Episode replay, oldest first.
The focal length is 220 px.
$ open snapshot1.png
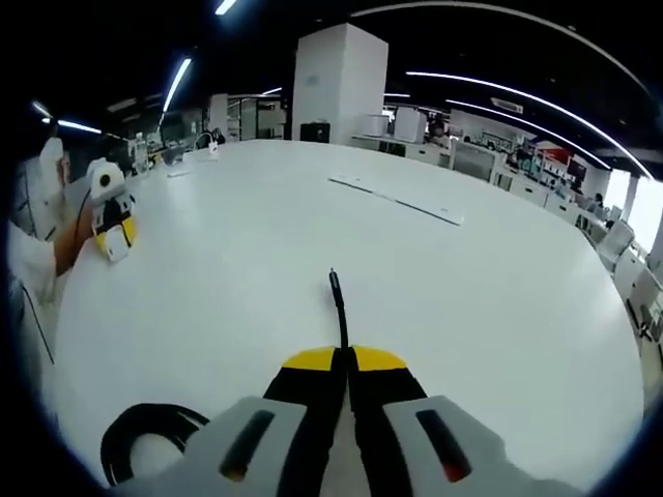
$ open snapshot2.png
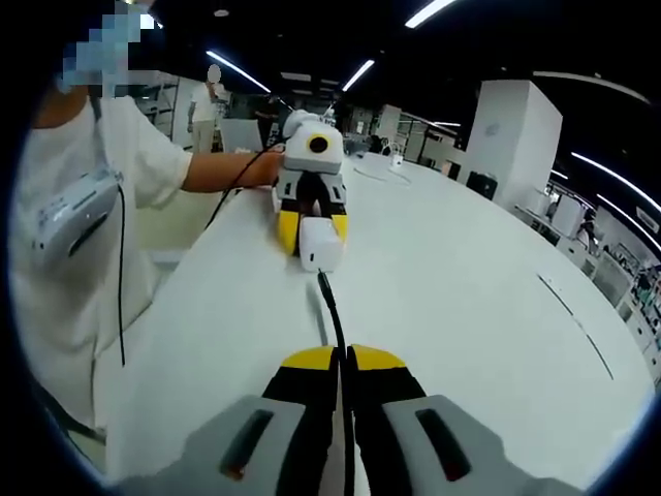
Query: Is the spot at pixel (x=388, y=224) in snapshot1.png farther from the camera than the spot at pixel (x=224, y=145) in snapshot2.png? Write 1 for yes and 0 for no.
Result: 0
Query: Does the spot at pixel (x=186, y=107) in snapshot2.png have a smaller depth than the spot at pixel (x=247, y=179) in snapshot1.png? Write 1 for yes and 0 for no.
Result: 0
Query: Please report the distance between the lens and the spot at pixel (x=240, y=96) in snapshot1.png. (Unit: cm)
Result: 444.0 cm.
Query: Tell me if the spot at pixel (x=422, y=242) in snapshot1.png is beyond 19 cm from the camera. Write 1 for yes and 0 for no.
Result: 1
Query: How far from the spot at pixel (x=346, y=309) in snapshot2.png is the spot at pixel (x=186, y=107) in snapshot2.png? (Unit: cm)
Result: 561.9 cm.
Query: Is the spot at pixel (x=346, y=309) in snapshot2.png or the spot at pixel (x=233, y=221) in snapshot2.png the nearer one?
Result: The spot at pixel (x=346, y=309) in snapshot2.png.
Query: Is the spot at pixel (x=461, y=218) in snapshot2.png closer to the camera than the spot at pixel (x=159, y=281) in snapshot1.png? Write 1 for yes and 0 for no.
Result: 0
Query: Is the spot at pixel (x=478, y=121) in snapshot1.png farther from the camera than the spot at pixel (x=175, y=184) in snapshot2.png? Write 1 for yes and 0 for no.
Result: 1
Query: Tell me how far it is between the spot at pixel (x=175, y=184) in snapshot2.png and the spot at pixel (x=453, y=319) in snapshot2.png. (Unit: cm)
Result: 47.5 cm.
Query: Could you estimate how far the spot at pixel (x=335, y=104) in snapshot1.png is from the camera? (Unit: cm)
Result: 241.2 cm.
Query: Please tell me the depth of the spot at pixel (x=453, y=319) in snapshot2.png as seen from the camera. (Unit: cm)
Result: 18.0 cm.
